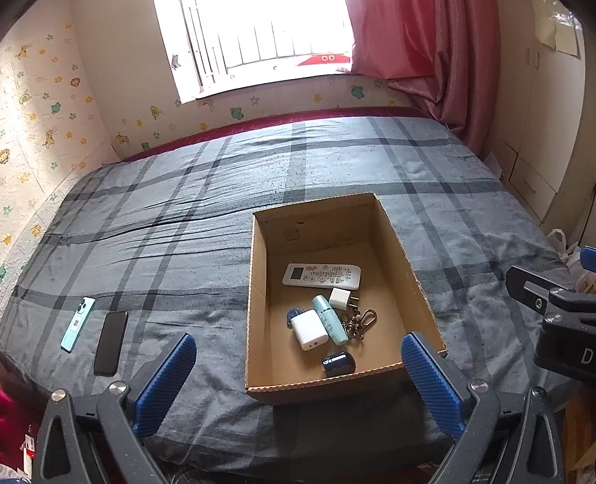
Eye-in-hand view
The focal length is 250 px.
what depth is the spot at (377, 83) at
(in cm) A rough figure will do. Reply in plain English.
Seen from the camera, the spot at (377, 83) lies at a depth of 115 cm.
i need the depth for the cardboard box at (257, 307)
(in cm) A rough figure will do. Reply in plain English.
The cardboard box at (257, 307) is at a depth of 31 cm.
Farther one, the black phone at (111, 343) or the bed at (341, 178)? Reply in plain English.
Between the black phone at (111, 343) and the bed at (341, 178), the more distant from the lens is the bed.
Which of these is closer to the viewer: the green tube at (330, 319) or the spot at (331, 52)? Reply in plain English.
Between the green tube at (330, 319) and the spot at (331, 52), the one that comes first in depth is the green tube at (330, 319).
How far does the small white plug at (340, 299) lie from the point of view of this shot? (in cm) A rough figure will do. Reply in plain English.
The small white plug at (340, 299) is at a depth of 37 cm.
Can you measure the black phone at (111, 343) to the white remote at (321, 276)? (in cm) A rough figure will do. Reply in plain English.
The Euclidean distance from the black phone at (111, 343) to the white remote at (321, 276) measures 46 cm.
